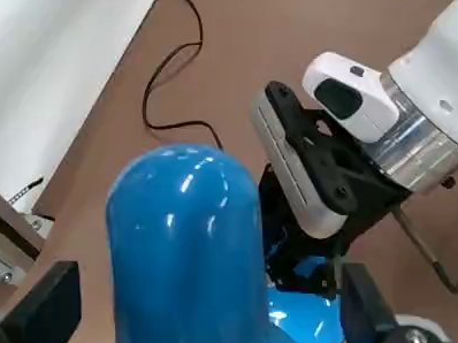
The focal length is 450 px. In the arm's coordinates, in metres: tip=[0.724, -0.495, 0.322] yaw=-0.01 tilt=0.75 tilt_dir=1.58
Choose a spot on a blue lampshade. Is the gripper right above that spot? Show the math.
Blue lampshade: at (189, 245)
Spot straight below the gripper: (213, 269)
Gap right in the picture ≈ -0.005 m
Gap up in the picture ≈ -0.001 m
Picture right, in the arm's axes = (cos(yaw), sin(yaw)) = (cos(-0.01), sin(-0.01)) = (1.000, -0.010)
Picture up, in the arm's axes = (-sin(yaw), cos(yaw)) = (0.010, 1.000)
Move = gap right × picture right + gap up × picture up = -0.005 × (1.000, -0.010) + (-0.001) × (0.010, 1.000) = (-0.005, -0.001) m
New position = tip + move = (0.724, -0.495) + (-0.005, -0.001) = (0.719, -0.496) m
Length of the move = √((-0.005)² + (-0.001)²) = 0.005 m
Lined up (within 0.02 m)? 0.005 < 0.02, so yes
